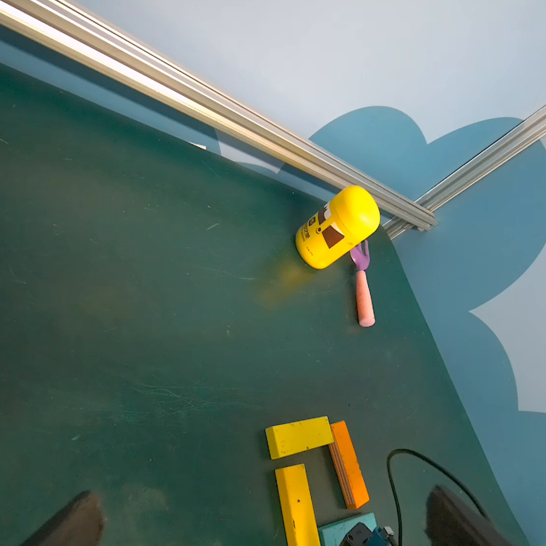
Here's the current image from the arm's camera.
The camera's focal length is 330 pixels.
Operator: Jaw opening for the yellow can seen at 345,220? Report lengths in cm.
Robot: 7 centimeters
